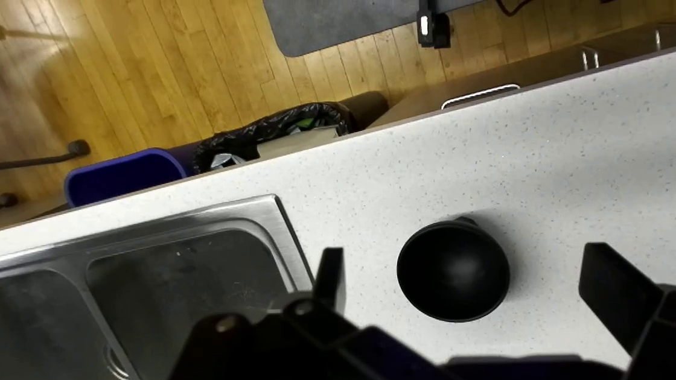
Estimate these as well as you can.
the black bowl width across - 12.4 cm
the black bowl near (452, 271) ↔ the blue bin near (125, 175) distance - 96.7 cm
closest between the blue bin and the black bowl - The black bowl
